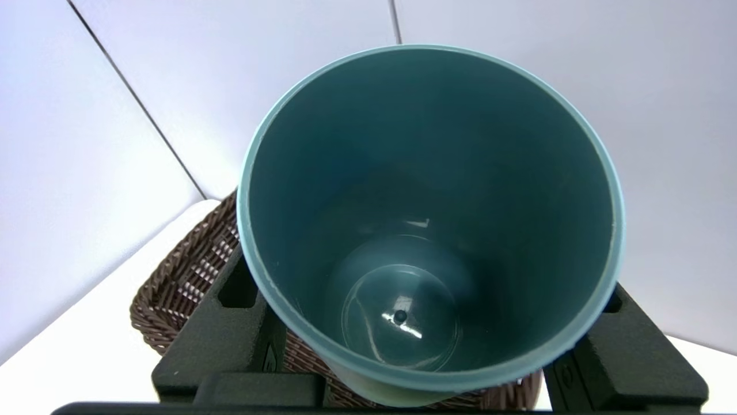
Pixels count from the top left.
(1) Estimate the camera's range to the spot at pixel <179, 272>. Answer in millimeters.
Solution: 323 mm
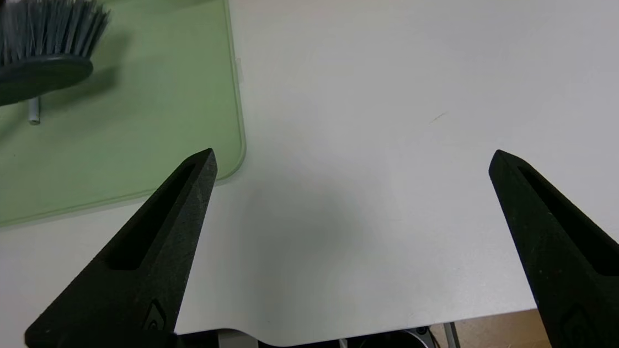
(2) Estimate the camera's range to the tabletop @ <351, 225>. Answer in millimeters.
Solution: 346 mm
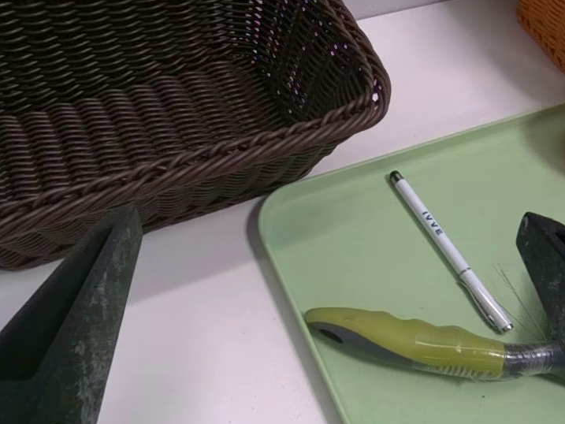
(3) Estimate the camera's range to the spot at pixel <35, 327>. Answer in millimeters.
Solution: 82 mm
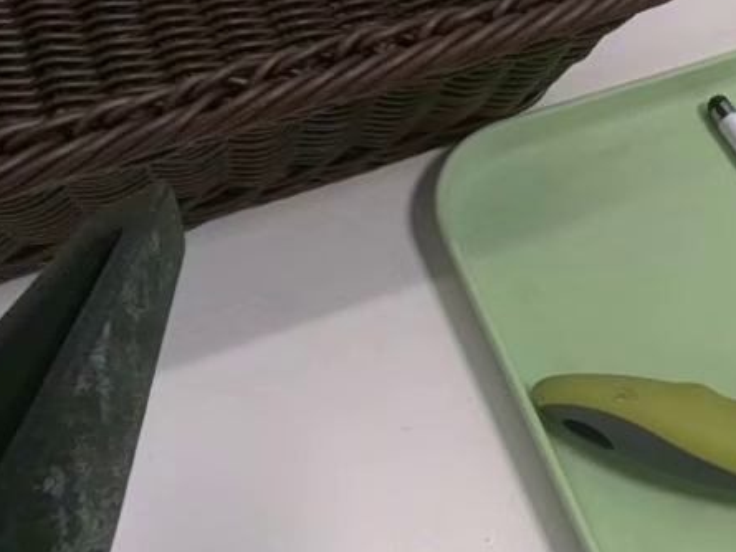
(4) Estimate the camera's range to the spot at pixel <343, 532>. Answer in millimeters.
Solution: 311 mm
